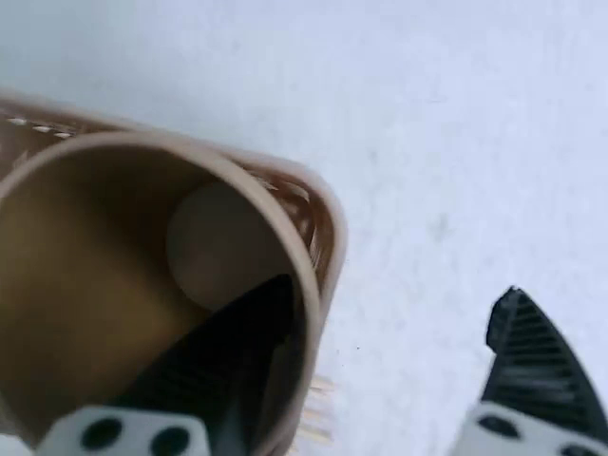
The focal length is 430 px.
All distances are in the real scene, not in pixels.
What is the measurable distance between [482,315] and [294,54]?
0.188 m

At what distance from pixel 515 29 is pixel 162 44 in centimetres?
20.5

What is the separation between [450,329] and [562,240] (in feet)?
0.267

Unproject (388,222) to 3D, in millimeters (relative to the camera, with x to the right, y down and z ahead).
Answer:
(44, -3, 251)

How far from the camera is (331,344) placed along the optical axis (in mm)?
255

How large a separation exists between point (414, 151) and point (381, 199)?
33 mm

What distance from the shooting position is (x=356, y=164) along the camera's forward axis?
25.2 centimetres

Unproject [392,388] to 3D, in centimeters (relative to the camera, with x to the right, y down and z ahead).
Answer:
(4.7, 9.4, 25.4)

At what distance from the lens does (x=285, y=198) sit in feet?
0.836

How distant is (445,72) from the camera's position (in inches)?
9.74

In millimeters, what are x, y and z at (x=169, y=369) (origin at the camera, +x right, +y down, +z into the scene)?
(-30, 30, 91)

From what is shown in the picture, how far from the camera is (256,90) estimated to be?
254mm

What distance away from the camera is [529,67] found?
9.63 inches

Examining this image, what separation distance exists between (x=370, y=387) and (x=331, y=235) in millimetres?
93

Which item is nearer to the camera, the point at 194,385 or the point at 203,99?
the point at 194,385

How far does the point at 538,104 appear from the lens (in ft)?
0.804

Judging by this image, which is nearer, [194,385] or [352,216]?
[194,385]

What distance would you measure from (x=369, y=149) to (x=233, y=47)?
3.94 inches

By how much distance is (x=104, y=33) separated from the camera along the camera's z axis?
257 millimetres

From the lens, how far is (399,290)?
252 mm

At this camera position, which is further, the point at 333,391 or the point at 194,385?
the point at 333,391
